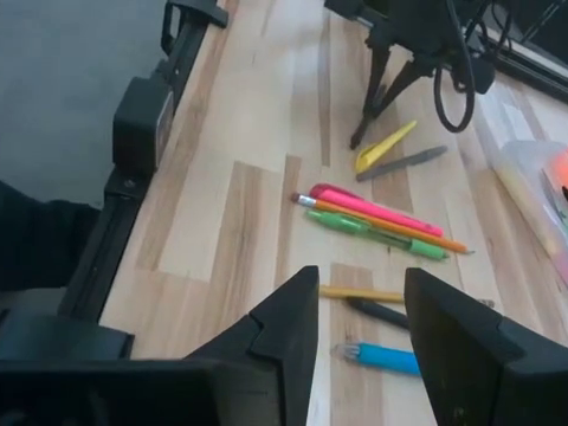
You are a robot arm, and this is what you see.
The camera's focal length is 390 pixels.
Query: What's the image-vertical offset of the blue pen @ 387,359 from the gripper's line in the wrist camera? Reply in plain English.
Result: The tool-frame vertical offset from the gripper line to the blue pen @ 387,359 comes out to 5.1 inches down.
Query: Do I correct left or right to get aligned with the blue pen @ 387,359? Reply in plain English.
Result: Relative to the gripper, the blue pen @ 387,359 is on the right.
Query: Determine the axial distance between the fingertips and the blue pen @ 387,359. Reply in plain English.
Result: The gripper's remaining advance to be level with the blue pen @ 387,359 is 4.6 inches.
